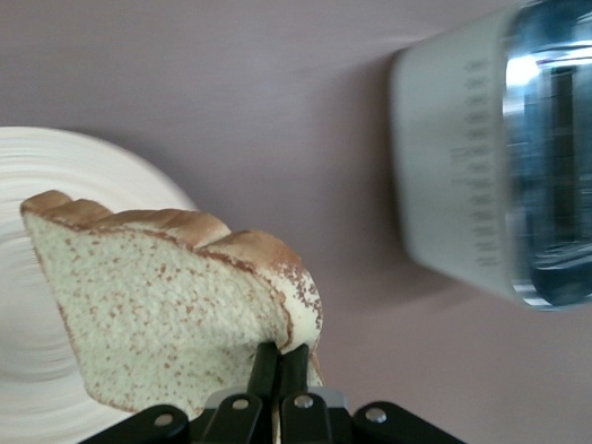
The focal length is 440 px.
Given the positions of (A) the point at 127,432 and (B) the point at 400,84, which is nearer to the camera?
(A) the point at 127,432

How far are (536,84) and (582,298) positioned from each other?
0.591 ft

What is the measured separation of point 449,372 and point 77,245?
499mm

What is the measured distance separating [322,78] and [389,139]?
99 mm

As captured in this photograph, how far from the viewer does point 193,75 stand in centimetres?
40.2

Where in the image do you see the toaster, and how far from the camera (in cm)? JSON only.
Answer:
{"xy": [533, 148], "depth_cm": 31.3}

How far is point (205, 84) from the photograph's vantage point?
0.406 m

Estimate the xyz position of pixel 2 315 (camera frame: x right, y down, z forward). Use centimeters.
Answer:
(-25.3, 8.1, 38.6)

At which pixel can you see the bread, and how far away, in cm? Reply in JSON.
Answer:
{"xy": [167, 308], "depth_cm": 16.2}

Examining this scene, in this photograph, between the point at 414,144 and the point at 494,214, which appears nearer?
the point at 494,214

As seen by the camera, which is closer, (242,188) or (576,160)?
(576,160)

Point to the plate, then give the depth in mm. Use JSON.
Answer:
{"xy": [2, 308], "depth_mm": 384}

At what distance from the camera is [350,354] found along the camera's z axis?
49.8 centimetres

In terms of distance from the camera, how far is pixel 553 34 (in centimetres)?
29.7

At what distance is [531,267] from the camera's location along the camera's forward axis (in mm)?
326

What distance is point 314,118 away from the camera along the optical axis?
44.2 centimetres

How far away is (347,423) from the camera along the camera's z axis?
0.377 feet

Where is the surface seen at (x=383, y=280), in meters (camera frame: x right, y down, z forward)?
(0.099, 0.066, 0.496)

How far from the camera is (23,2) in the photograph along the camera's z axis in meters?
0.356

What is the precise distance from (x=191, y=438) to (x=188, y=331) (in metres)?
0.052
